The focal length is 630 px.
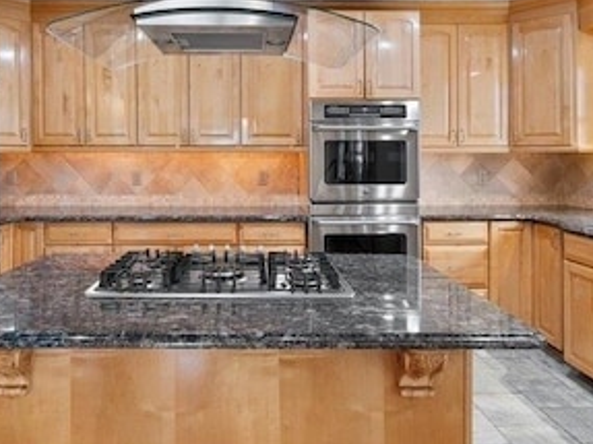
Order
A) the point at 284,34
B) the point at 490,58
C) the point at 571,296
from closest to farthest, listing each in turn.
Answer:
the point at 284,34 < the point at 571,296 < the point at 490,58

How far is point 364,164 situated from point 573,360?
5.58 ft

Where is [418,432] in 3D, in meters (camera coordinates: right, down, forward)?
(0.31, 0.54, 1.70)

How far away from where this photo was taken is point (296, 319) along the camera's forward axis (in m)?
1.56

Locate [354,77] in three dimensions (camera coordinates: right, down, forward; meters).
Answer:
(0.39, -1.01, 4.28)

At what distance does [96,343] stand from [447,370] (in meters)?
0.89

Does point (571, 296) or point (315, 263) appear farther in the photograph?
point (571, 296)

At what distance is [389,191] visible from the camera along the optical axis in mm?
4285

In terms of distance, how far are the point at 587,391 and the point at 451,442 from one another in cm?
236

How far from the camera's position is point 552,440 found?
3072 millimetres

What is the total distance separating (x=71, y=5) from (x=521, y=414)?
3823 millimetres

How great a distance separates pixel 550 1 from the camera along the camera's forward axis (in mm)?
4244

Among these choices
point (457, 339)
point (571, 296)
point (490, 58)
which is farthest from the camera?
point (490, 58)

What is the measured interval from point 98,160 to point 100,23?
293 cm

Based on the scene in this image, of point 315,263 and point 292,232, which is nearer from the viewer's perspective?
point 315,263

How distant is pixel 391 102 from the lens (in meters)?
4.24

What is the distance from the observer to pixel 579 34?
13.7 feet

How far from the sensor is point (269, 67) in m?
4.37

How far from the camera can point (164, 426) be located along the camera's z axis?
1.67 m

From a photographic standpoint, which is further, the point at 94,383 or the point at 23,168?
the point at 23,168

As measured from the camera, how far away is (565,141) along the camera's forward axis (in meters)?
4.25

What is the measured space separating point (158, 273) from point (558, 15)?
3.52m

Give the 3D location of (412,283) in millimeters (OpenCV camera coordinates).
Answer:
(353, 184, 1991)
